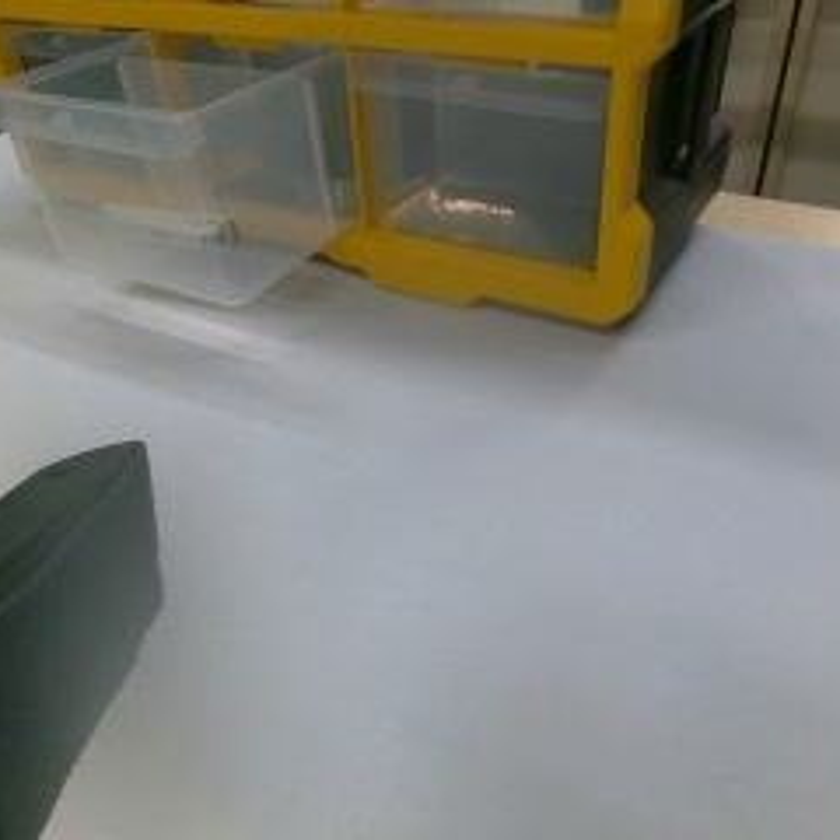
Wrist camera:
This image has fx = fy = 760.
[request] Give me the width of the drawer @ (169, 159), please.
a) 21.2 cm
b) 9.4 cm
c) 14.1 cm
d) 6.2 cm
[reply] c)
[request] Estimate the distance from the camera to the organizer @ (498, 145).
a) 16.1 cm
b) 8.3 cm
c) 31.5 cm
[reply] c)
[request] i need the depth for the drawer @ (169, 159)
a) 58.6 cm
b) 27.7 cm
[reply] b)
